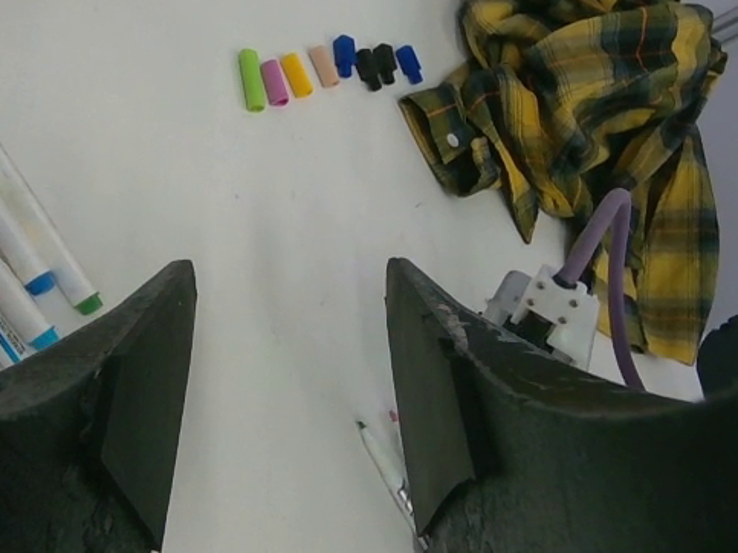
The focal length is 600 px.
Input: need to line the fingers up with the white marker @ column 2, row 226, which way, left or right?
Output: left
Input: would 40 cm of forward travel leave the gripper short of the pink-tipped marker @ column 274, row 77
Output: no
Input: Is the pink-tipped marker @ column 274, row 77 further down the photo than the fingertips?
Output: no
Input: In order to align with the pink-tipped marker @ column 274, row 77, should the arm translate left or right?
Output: left
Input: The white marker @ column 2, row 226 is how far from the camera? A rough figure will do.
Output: approx. 26 cm
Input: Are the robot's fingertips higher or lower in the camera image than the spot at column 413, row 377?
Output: higher
